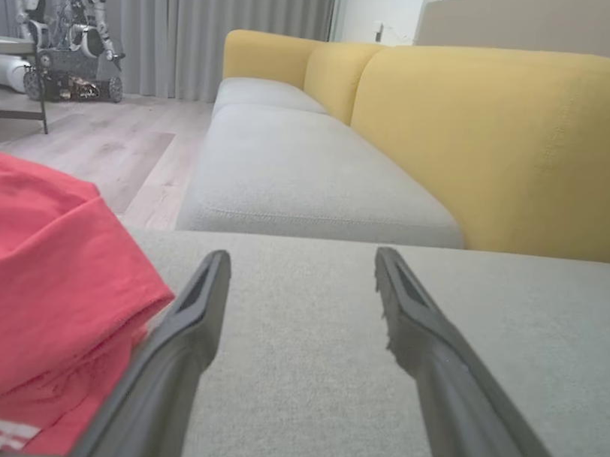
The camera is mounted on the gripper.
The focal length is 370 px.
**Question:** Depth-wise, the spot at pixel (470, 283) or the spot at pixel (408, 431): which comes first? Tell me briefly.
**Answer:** The spot at pixel (408, 431) is closer.

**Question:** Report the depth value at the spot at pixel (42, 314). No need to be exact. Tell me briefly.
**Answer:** 187 millimetres, roughly.

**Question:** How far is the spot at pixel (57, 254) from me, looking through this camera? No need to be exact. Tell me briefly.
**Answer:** 201 millimetres or so.

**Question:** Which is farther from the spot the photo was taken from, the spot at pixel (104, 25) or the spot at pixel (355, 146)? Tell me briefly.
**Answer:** The spot at pixel (104, 25) sits farther back.

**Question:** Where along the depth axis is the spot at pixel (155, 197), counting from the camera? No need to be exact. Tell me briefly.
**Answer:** Looks like 1422 millimetres.

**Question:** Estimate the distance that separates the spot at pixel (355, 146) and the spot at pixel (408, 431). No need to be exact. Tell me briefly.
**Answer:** 926 millimetres or so.

